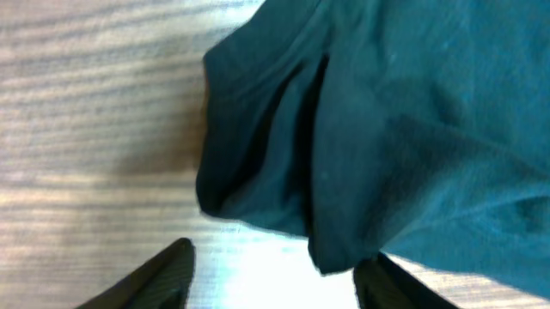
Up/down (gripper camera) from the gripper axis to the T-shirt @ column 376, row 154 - Up
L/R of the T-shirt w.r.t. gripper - Right
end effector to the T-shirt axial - 0.05m
